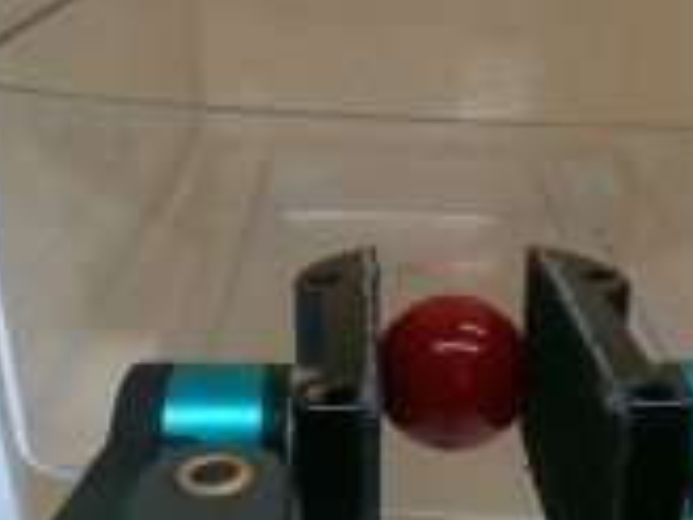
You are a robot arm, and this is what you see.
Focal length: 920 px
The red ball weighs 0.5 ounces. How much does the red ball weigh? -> 0.5 ounces
Of the spot at column 137, row 48 and the point near column 445, row 365, which has the smaller depth? -> The point near column 445, row 365.
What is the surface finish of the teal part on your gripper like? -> Shiny and metallic
Say whether the spot at column 631, row 95 is located less than 500mm from the camera that shot this. Write 1 for yes and 0 for no. -> 1
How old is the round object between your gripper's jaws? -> I can't tell its age from the photo.
Which object lies further away from the lens, the spot at column 314, row 44 or the spot at column 10, row 133? -> The spot at column 314, row 44.
What distance is there between the spot at column 137, row 48 and the point near column 445, row 365? A rough figure will do. -> 130mm.
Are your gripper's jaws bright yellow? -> No, the jaws are black.
